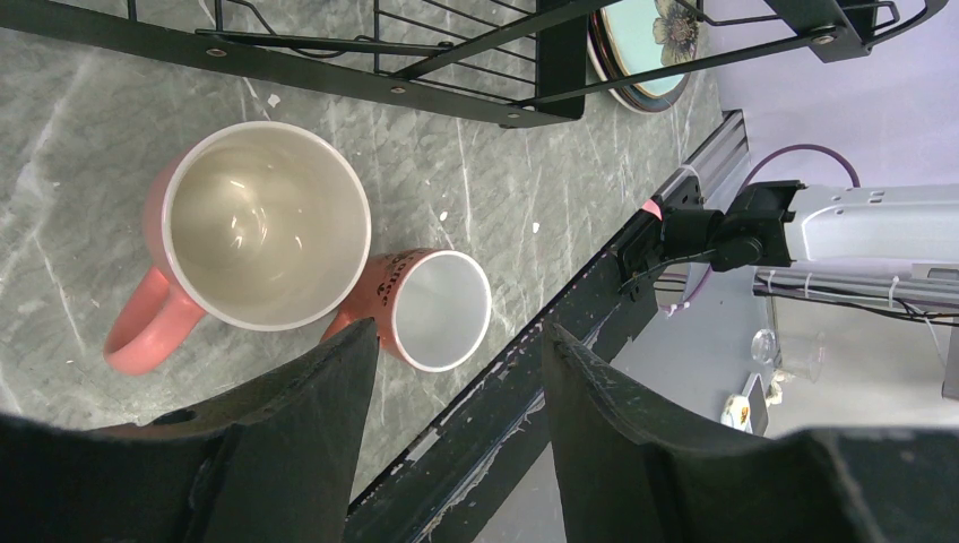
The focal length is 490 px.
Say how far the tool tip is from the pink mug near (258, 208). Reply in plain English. Roughly 18.4 centimeters.
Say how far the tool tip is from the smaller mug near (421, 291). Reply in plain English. Roughly 18.7 centimeters.
